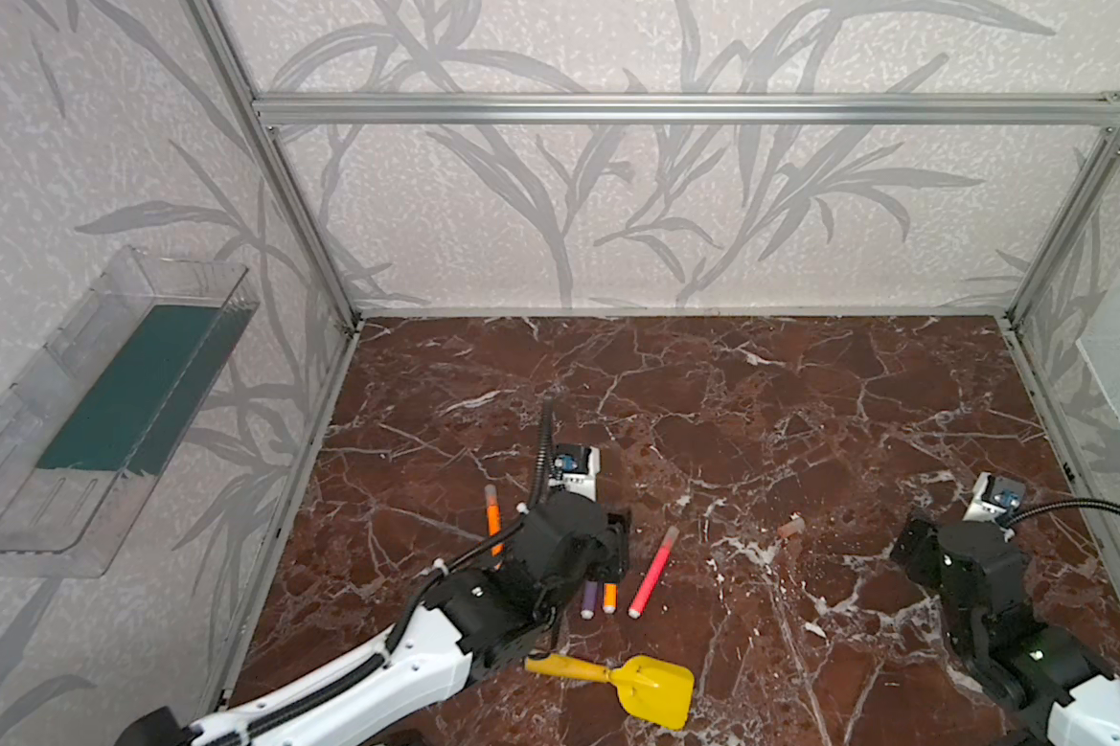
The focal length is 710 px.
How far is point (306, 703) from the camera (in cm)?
46.8
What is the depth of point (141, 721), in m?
0.43
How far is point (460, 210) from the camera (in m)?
1.12
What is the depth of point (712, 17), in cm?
89.5
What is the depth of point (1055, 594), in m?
0.92
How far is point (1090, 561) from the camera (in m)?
0.95
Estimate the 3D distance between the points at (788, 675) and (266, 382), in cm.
83.5
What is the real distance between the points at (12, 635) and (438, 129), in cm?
74.7
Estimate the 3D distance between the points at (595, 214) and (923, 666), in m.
0.79
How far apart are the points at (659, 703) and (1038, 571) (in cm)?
53.4
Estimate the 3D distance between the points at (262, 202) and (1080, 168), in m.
1.21
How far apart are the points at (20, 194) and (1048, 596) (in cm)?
120.5
